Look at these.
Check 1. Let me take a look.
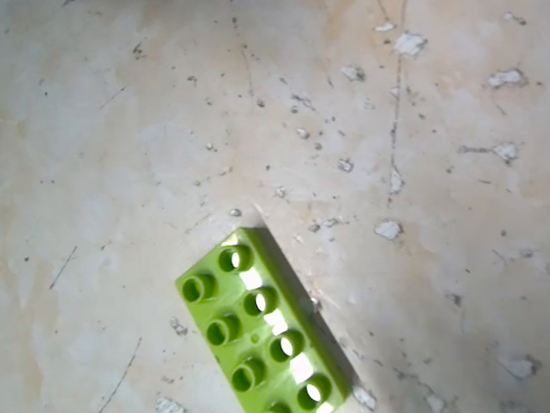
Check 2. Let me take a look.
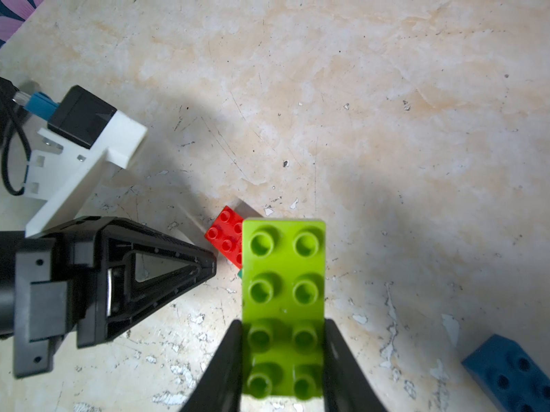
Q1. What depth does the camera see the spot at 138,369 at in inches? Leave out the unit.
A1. 8

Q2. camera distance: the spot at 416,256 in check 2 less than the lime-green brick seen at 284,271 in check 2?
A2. no

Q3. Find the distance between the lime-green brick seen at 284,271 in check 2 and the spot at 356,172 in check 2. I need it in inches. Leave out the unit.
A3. 6

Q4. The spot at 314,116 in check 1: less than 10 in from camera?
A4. yes

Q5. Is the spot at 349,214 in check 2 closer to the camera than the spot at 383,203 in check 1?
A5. no

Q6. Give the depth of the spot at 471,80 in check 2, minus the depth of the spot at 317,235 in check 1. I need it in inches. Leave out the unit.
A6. 2

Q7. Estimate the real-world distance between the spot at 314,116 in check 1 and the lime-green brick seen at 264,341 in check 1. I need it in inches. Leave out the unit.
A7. 3

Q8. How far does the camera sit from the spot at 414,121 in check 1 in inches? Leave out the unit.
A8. 6

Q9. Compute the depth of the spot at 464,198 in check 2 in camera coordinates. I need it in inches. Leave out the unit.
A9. 7

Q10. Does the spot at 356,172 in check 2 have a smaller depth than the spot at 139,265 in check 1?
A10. no

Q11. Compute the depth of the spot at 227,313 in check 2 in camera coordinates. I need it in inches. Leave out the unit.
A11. 8

